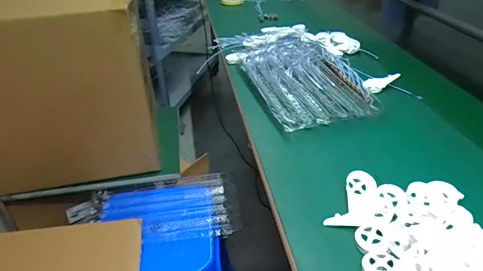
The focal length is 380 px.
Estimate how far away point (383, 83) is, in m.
0.883
